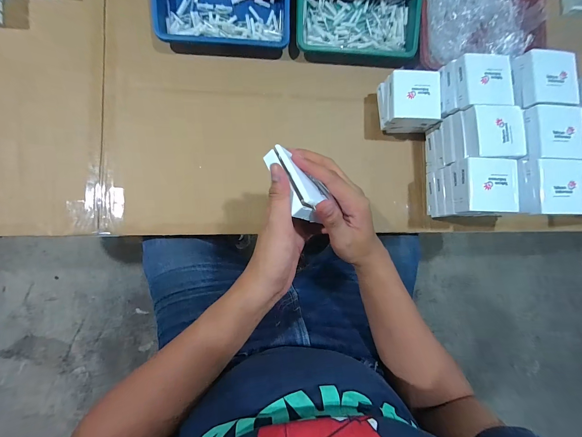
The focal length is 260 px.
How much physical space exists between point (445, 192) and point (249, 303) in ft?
1.313

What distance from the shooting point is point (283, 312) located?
1.364 ft

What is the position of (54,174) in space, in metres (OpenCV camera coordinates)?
(-0.410, -0.077, 0.451)

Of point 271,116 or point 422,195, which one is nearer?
point 422,195

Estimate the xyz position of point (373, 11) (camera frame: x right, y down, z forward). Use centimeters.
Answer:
(16.3, -40.7, 51.3)

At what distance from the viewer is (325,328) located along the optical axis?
0.401 meters

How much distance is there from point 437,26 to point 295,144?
354 millimetres

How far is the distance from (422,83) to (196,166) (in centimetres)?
47.4

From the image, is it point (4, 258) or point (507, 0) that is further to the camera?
point (4, 258)

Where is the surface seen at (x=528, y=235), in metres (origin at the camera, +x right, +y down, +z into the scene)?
(1.254, 0.089, 1.375)

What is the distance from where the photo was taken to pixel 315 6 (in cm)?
49.9

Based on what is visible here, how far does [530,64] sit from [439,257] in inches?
41.79

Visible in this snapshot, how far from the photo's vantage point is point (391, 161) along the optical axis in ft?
1.720

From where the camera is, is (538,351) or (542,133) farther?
(538,351)

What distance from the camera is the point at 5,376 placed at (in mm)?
1060

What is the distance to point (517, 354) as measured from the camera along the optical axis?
1.420 meters

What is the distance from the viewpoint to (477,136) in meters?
0.414

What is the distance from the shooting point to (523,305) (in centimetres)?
137.8

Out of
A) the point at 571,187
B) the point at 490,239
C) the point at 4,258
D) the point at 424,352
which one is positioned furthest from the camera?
the point at 490,239

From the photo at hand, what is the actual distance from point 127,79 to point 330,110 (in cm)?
39.9

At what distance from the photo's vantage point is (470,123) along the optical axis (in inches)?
16.68

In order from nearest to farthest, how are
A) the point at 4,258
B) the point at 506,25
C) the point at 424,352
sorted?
the point at 424,352, the point at 506,25, the point at 4,258

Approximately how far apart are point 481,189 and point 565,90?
20.3 centimetres
